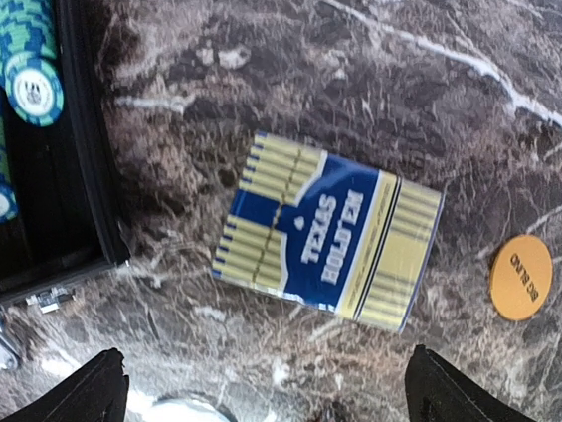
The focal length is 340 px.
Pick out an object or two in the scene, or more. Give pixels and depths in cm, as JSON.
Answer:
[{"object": "blue-yellow card deck", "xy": [329, 232], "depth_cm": 14.3}, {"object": "orange button", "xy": [520, 277], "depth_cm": 16.0}]

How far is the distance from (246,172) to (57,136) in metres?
0.11

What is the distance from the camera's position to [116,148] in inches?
6.42

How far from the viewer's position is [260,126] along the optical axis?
0.17 metres

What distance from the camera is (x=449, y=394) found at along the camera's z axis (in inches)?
2.77

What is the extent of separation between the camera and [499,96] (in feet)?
0.55

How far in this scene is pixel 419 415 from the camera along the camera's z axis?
84 millimetres

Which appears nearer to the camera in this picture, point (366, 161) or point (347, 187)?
point (347, 187)

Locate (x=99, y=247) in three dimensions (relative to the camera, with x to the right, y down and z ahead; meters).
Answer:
(-0.076, 0.016, 0.129)

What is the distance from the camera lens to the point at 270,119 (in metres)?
0.17

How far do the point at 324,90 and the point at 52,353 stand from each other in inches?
8.49

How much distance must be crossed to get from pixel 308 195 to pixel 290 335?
0.07 m

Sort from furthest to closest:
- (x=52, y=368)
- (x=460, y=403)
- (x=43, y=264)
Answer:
(x=52, y=368)
(x=43, y=264)
(x=460, y=403)

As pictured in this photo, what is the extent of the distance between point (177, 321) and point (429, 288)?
130 millimetres

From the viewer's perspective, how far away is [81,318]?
0.525 ft

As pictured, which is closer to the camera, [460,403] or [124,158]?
[460,403]

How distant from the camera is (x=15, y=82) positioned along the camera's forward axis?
134mm

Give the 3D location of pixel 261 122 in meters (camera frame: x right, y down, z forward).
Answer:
(-0.010, -0.044, 0.165)
